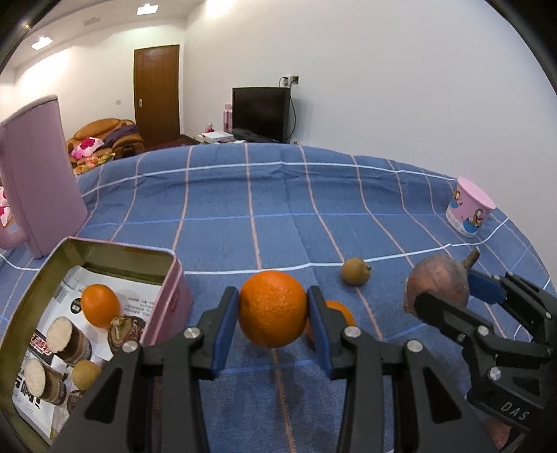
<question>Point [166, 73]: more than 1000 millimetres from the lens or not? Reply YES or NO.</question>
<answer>YES</answer>
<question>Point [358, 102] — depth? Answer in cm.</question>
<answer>About 100.5 centimetres</answer>
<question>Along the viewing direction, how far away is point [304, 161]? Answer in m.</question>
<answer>About 0.312 metres</answer>
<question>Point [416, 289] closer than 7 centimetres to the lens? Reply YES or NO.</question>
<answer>NO</answer>
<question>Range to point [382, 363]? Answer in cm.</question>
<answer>About 6.2 centimetres</answer>
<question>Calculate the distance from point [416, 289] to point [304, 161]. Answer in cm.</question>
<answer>About 25.7 centimetres</answer>
